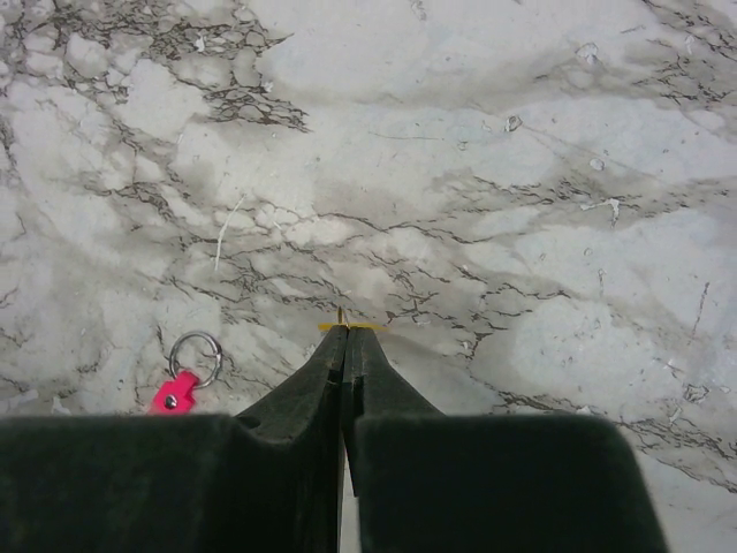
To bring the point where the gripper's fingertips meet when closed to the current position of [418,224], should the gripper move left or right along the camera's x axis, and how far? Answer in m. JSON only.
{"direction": "right", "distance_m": 0.030}

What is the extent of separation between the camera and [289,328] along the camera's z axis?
22.6 centimetres

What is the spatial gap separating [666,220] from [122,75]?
305mm

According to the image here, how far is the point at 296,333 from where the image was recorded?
0.737 feet

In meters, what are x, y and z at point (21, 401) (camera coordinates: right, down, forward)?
(-0.205, 0.072, 0.263)

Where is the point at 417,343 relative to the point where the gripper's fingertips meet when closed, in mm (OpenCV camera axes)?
(28, 12, 60)

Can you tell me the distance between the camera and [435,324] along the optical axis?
0.682 feet

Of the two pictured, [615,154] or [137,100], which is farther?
[137,100]

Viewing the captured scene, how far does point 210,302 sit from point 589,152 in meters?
0.198

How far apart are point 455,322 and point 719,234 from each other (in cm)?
11.3

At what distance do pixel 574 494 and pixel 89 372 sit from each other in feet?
0.934

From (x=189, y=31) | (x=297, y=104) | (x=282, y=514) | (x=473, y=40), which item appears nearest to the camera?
(x=282, y=514)

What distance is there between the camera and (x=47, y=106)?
28.6 cm

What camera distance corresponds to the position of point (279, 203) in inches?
9.28

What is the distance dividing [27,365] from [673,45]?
0.376 meters

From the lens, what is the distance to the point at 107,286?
0.844 ft

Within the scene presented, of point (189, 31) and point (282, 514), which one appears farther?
point (189, 31)

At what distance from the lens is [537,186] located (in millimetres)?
204

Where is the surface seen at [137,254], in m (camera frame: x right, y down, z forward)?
(-0.132, -0.014, 0.255)

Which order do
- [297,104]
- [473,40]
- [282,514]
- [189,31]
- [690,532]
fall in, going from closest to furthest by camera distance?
[282,514]
[690,532]
[473,40]
[297,104]
[189,31]

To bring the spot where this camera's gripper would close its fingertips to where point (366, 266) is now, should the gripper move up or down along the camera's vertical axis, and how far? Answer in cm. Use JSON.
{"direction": "up", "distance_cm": 2.4}

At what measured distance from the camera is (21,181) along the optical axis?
28.4 centimetres

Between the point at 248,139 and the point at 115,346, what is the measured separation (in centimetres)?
13.6

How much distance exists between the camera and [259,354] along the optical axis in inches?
8.98

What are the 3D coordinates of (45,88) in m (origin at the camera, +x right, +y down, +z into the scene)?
(-0.209, -0.122, 0.288)

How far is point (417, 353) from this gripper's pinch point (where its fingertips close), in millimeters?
68

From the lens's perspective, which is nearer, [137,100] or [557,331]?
[557,331]
